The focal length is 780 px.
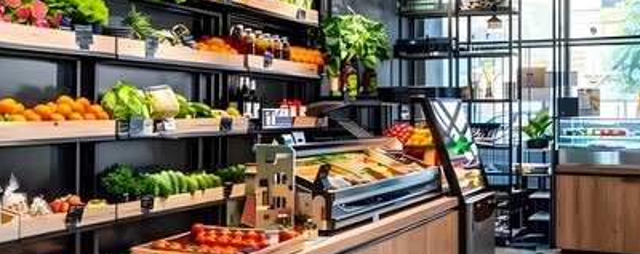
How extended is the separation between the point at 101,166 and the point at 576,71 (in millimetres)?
8522

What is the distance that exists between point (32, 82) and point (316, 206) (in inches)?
61.2

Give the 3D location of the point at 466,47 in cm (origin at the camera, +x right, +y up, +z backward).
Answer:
(193, 105, -1029)

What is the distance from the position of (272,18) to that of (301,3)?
1.06ft

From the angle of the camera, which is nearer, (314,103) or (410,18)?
(314,103)

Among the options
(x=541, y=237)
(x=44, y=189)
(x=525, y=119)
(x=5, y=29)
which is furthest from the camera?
(x=525, y=119)

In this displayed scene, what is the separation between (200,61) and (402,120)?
4.52m

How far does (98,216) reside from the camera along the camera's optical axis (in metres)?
3.82

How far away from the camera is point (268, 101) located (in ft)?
20.3

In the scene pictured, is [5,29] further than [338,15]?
No

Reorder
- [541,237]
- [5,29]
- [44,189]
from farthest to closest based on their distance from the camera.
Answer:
[541,237] → [44,189] → [5,29]

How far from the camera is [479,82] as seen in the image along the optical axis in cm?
958

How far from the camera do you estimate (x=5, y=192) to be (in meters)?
3.47

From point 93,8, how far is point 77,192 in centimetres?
97

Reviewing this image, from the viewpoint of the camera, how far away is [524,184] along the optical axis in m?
9.80

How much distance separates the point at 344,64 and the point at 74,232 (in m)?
3.52

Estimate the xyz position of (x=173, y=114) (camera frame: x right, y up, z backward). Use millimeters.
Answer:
(-816, 71, -4322)

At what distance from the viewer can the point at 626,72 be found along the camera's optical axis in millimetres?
10926

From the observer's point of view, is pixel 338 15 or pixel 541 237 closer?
pixel 338 15

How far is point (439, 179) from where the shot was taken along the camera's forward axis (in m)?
6.05

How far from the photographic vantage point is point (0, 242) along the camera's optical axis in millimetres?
3200

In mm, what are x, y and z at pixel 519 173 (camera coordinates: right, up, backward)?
(2432, -567, -9482)

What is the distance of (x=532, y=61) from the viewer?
37.3 feet
